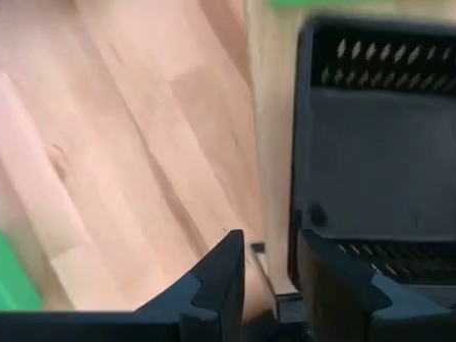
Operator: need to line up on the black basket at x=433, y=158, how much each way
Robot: Shift it 10.4 centimetres to the right and 0.2 centimetres up.
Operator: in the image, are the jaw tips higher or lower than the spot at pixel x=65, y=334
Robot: In the image, the jaw tips appear higher than the spot at pixel x=65, y=334.
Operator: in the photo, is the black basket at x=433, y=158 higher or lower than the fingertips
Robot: In the photo, the black basket at x=433, y=158 appears higher than the fingertips.
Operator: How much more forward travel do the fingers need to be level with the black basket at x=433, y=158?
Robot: Roughly 9.6 centimetres.
